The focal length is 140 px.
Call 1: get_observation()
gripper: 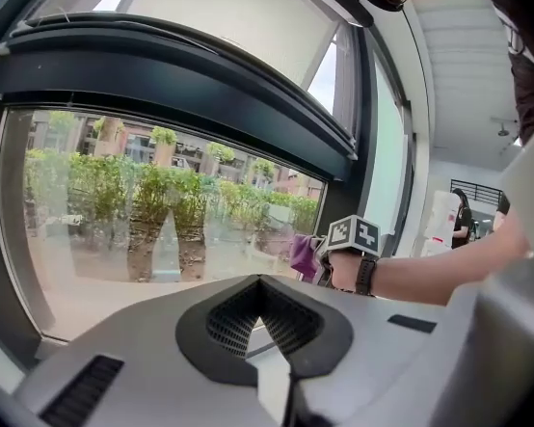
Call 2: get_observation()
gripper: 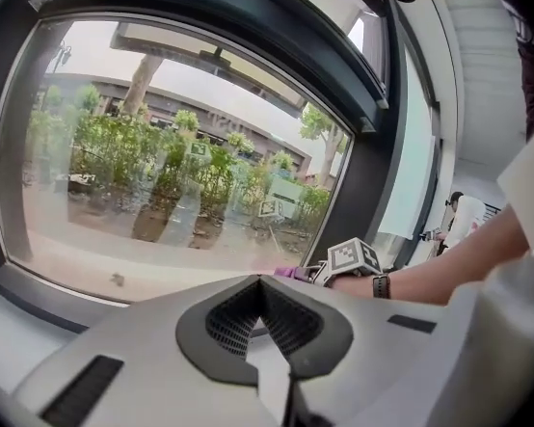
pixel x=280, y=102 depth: 10 in.
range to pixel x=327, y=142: 13 in.
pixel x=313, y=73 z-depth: 8 in.
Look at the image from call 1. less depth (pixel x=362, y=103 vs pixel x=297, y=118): Pixel x=297, y=118.
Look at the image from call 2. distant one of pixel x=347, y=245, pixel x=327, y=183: Pixel x=327, y=183.
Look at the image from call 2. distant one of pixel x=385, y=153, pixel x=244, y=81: Pixel x=385, y=153.
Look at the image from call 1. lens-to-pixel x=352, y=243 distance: 9 in.
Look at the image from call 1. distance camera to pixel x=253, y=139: 9 in.
